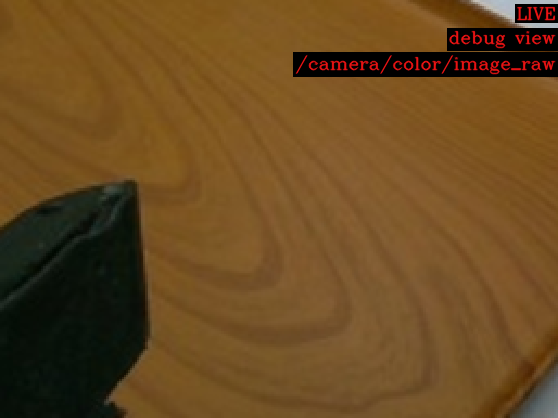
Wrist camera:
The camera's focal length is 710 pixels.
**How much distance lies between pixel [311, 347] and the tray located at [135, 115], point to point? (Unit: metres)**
0.122

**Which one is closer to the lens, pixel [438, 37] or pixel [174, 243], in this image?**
pixel [174, 243]

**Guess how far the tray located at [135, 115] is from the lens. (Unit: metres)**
0.279

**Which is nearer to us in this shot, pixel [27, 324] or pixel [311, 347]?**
pixel [27, 324]

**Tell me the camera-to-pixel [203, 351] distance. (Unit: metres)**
0.209

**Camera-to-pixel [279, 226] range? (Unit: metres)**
0.234

